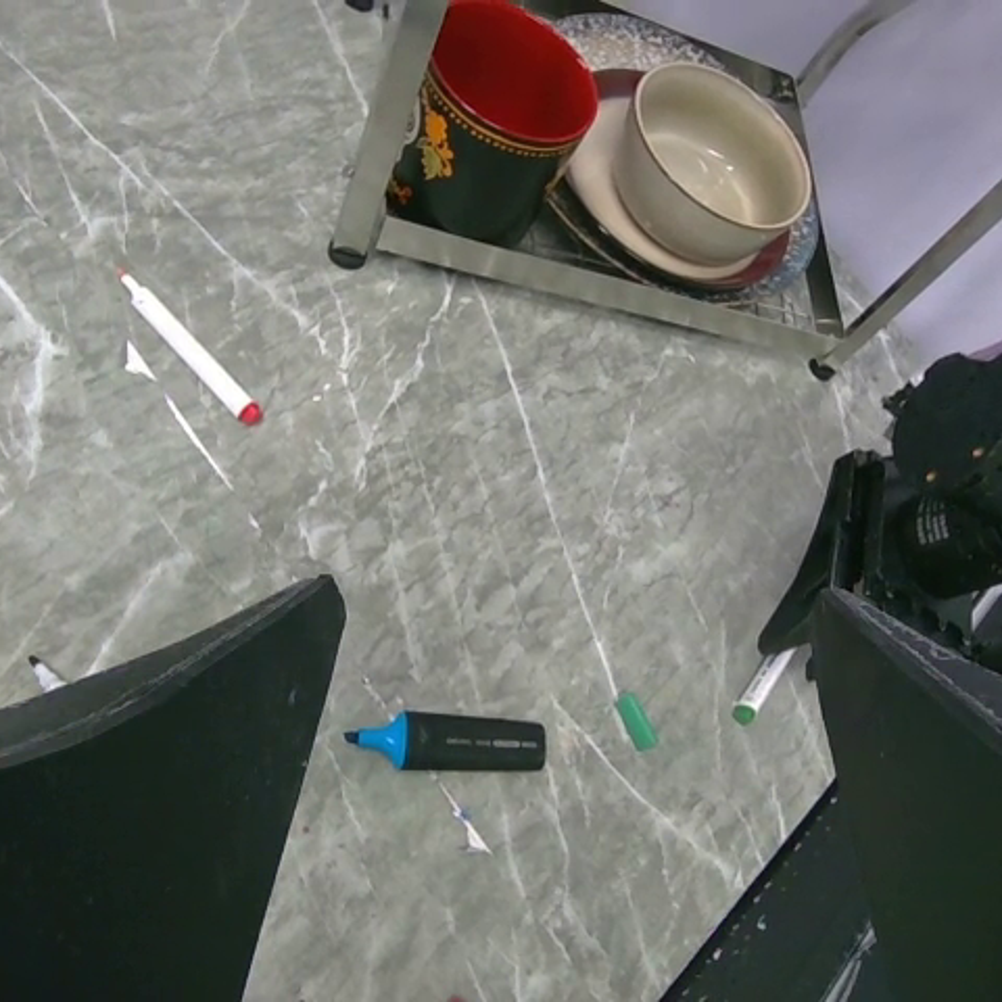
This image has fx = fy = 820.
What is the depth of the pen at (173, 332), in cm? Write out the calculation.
Physical span ≈ 11.4 cm
Edge pixels: (117, 273), (257, 422)
Span in pixels = √((257 - 117)² + (422 - 273)²) = 204 px
Distance from the camera = focal length · physical span / span in pixels = 820 · 11.4 / 204 = 45.8 cm
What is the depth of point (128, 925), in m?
0.085
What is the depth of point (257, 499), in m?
0.419
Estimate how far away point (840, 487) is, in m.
0.457
